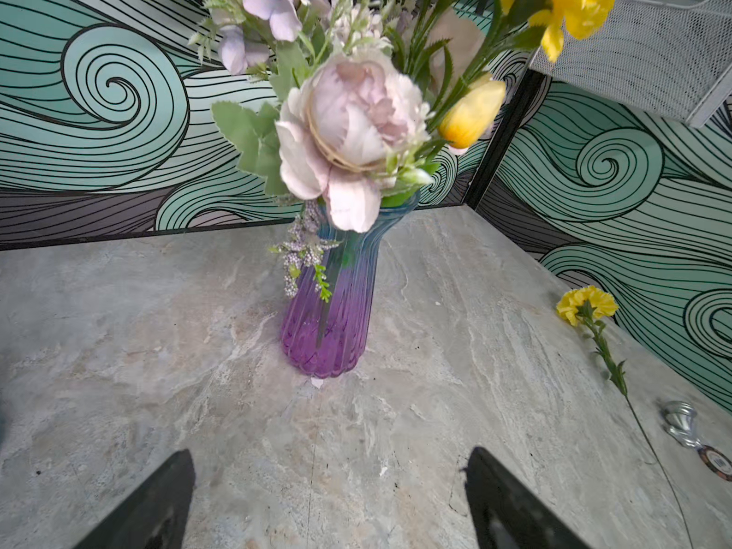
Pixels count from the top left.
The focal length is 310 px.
Prompt: If the jaws kept going straight ahead, would they pass within 4.1 centimetres of the big pale lilac bloom at (348, 128)?
Response: No

Prompt: How far must the jaws travel forward to reach the level of the big pale lilac bloom at (348, 128)? In cm, please. Leave out the unit.
Response: 6.8

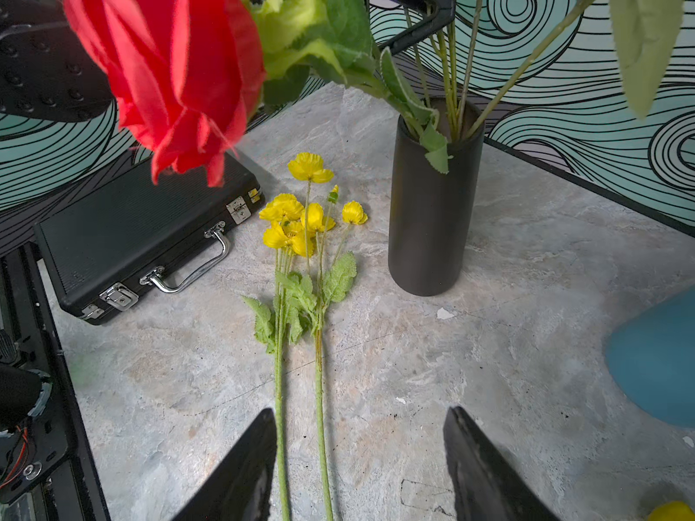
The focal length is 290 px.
Prompt: How far must the jaws travel forward to reach the level of the small-bloomed yellow sprays at (296, 212)? In cm, please. Leave out the unit.
Response: 40.2

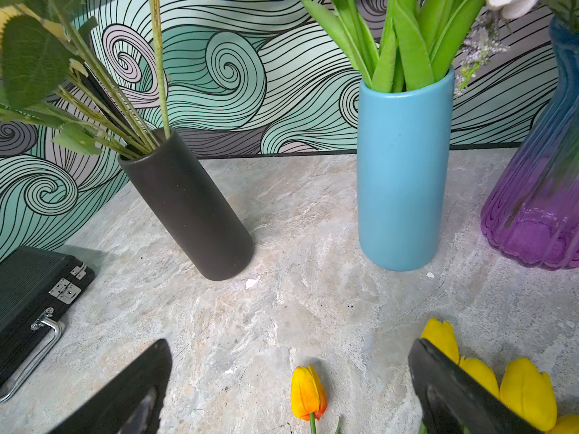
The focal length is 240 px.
Prompt: How far must the jaws travel forward to reach the level of the orange-yellow tulip at (306, 393)? In cm, please. Leave out the unit.
Response: 7.8

